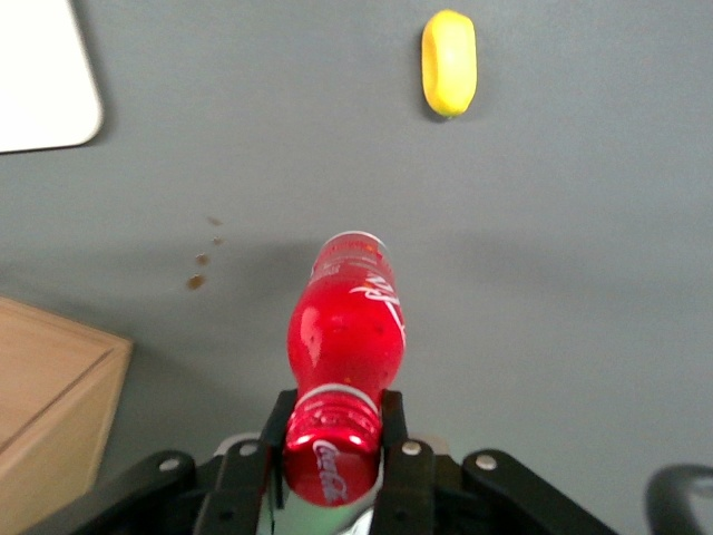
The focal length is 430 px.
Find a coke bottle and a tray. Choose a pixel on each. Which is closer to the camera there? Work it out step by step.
Coke bottle: pixel (345, 334), depth: about 15.6 cm
Tray: pixel (46, 78), depth: about 38.6 cm
Comparison: 15.6 < 38.6
Closer: coke bottle
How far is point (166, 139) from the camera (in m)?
0.410
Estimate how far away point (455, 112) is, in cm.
37.6
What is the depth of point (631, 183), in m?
0.435
